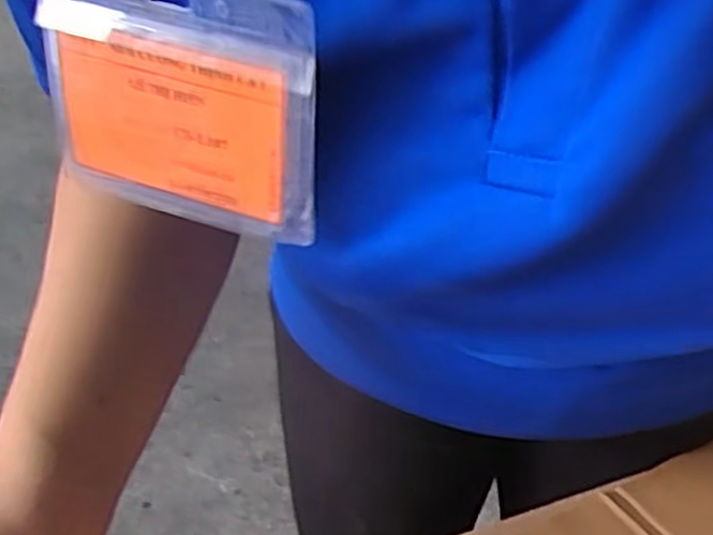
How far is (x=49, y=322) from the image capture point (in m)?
0.363

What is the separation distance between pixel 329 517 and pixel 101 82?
1.447 ft

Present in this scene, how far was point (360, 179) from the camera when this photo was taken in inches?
9.80

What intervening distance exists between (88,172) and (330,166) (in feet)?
0.325

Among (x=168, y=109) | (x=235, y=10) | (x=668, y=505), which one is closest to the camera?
(x=235, y=10)

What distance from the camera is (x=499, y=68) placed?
23.0 centimetres

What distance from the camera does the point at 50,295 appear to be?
37.3cm

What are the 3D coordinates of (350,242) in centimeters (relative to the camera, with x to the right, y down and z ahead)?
(-0.2, -0.8, 26.2)

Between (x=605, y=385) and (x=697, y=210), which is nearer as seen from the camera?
(x=697, y=210)

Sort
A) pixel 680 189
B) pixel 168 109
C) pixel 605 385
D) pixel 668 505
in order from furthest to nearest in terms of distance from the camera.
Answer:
1. pixel 668 505
2. pixel 605 385
3. pixel 168 109
4. pixel 680 189

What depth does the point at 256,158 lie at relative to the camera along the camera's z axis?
0.829ft

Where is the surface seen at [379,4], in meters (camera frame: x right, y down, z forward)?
(0.007, -0.076, 0.226)

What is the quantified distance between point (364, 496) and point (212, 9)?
43.8 cm

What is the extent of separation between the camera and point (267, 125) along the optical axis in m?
0.245

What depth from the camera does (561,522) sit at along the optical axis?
0.507 m

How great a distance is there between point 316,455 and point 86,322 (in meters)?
0.294

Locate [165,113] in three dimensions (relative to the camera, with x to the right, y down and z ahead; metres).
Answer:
(-0.063, -0.051, 0.259)

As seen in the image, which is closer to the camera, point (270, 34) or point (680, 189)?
point (680, 189)

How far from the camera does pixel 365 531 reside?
1.930 feet

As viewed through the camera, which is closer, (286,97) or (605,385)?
(286,97)

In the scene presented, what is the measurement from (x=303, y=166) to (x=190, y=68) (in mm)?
47

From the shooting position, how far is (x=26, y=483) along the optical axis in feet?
1.005

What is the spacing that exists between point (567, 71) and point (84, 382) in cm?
23.8
